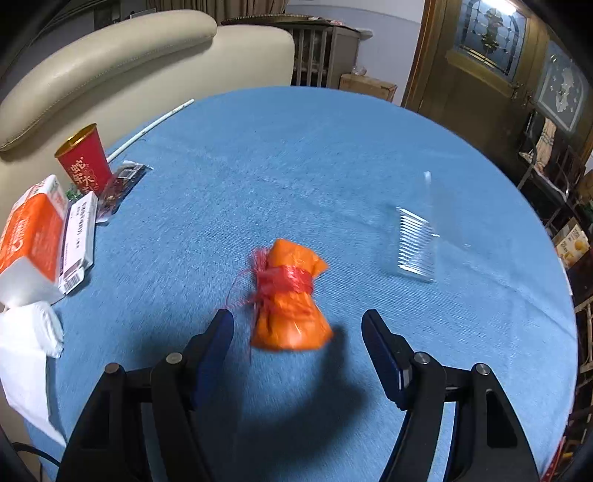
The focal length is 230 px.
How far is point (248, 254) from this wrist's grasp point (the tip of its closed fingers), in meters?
0.060

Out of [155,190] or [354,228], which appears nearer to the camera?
[354,228]

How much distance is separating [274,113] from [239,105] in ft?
0.280

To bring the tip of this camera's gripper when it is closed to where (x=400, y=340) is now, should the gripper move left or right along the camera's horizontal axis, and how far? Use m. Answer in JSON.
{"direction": "right", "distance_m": 0.045}

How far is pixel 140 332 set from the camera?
126mm

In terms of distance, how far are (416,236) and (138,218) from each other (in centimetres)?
26.4

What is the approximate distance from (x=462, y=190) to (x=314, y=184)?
211mm

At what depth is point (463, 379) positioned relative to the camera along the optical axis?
0.060 meters

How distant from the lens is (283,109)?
32.7 centimetres

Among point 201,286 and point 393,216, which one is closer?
point 201,286

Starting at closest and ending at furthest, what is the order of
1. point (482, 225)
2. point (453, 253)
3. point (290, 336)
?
point (290, 336)
point (453, 253)
point (482, 225)

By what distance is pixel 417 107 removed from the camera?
1.700m

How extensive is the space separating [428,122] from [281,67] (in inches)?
19.15

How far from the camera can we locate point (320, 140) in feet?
0.878

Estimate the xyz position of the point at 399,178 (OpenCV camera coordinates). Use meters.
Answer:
(0.120, -0.088, 0.234)

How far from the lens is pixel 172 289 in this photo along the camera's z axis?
14.6cm

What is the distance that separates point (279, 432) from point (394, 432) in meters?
0.071

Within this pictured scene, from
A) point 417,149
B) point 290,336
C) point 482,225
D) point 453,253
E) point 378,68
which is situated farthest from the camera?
point 378,68

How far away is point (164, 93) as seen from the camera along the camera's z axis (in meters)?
0.316

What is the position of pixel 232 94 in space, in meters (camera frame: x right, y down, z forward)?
(-0.133, -0.338, 0.382)

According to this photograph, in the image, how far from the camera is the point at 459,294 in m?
0.154

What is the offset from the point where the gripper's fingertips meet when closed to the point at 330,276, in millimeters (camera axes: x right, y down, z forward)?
(25, -19, 29)

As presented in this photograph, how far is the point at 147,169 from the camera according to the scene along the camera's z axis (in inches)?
8.98

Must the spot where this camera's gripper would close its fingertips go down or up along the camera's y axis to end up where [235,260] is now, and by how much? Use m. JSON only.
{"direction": "up", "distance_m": 0.030}

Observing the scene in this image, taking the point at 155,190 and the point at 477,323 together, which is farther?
the point at 155,190

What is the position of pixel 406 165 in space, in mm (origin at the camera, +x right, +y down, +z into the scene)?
(143, -114, 252)

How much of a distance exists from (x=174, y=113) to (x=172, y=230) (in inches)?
12.82
